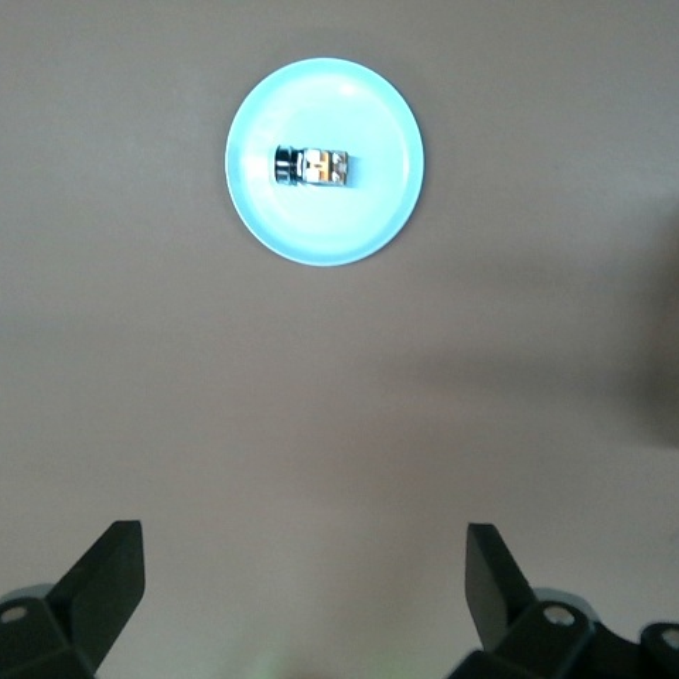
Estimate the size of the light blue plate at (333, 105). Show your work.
Actual span ≈ 18.6 cm
Edges: (324, 58), (324, 265)
Span in pixels = 265 - 58 = 207 px
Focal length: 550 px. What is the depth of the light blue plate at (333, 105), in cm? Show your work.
Depth = focal length × actual span / span in pixels = 550 × 18.6 / 207 = 49.4 cm
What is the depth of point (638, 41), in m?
0.486
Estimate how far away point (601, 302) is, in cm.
54.4
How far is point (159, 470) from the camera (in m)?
0.617
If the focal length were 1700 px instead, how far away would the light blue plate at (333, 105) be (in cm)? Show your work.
Depth = focal length × actual span / span in pixels = 1700 × 18.6 / 207 = 152.8 cm
